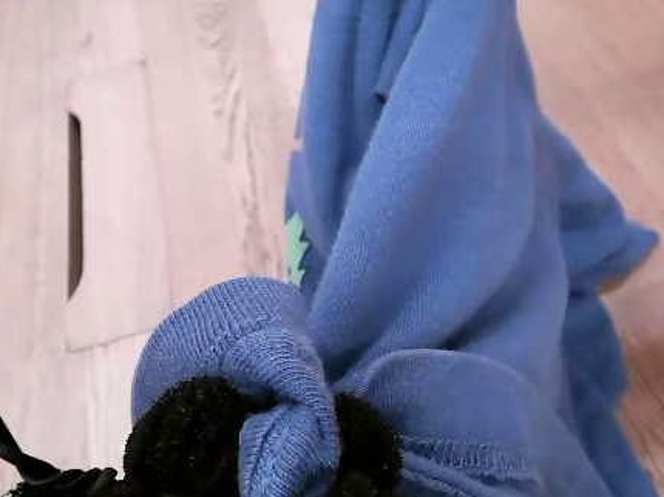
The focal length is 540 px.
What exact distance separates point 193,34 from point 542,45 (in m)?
0.34

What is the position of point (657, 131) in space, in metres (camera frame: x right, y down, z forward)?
(0.233, -0.085, 0.414)

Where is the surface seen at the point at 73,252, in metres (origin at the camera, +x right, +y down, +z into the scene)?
(-0.223, 0.003, 0.438)

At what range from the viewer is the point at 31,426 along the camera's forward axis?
1.213ft

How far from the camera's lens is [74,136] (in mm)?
503

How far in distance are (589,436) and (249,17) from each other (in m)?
0.47

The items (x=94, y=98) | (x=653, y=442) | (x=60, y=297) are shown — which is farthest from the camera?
(x=94, y=98)

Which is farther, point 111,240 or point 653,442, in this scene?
point 111,240

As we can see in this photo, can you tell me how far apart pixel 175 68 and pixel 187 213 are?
0.18 meters

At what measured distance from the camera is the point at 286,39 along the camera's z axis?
1.713 ft

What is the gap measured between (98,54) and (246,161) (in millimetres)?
246

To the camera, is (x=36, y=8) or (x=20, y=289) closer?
(x=20, y=289)

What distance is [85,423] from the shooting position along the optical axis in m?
0.36

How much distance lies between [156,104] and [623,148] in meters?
0.40

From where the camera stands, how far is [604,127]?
42.3 centimetres

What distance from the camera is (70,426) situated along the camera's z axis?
14.42 inches

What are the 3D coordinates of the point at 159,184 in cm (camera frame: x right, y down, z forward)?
(-15.4, -5.7, 46.0)

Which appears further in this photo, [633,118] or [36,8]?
[36,8]

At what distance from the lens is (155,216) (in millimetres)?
444

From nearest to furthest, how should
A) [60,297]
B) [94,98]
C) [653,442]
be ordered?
[653,442], [60,297], [94,98]

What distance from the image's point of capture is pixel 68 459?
35.4 cm

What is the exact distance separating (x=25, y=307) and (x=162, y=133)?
0.20 meters

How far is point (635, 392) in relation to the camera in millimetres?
338
